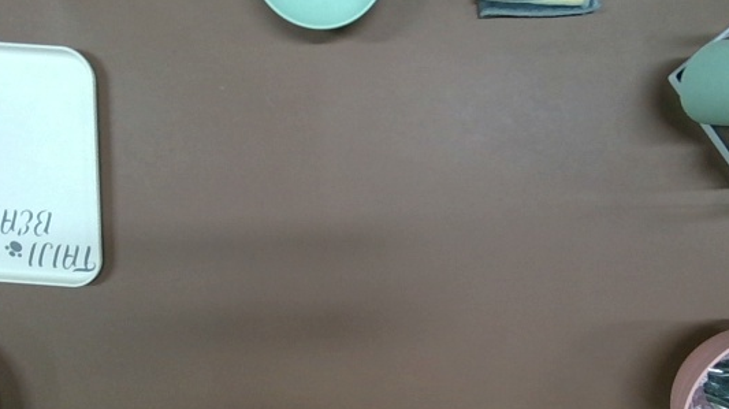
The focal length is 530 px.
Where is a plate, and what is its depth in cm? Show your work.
Location: (30, 222)
Opposite edges: (30, 45), (30, 282)
Size in the image = 282 - 45 = 237 px
Physical size ≈ 26.6 cm
Distance = focal length * physical size / size in the image = 530 * 26.6 / 237 = 59.5 cm
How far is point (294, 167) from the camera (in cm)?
58.8
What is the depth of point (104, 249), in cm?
61.2
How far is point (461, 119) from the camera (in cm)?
57.2
